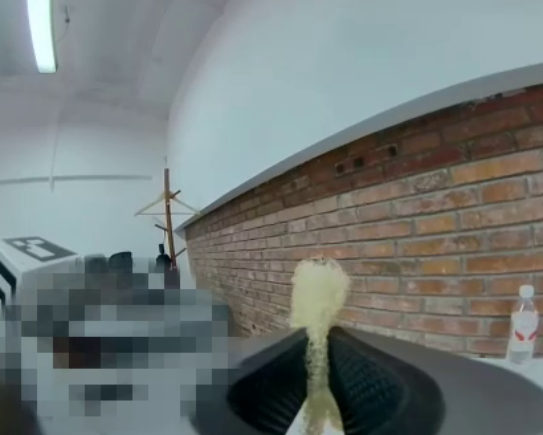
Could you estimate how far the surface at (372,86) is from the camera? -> 40.5 cm
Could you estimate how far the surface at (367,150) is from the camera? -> 57.0 cm
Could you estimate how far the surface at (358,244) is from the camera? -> 60.8 cm
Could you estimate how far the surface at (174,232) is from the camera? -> 242.7 cm
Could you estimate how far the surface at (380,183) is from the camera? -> 53.8 cm
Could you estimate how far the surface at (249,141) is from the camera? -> 86.4 cm
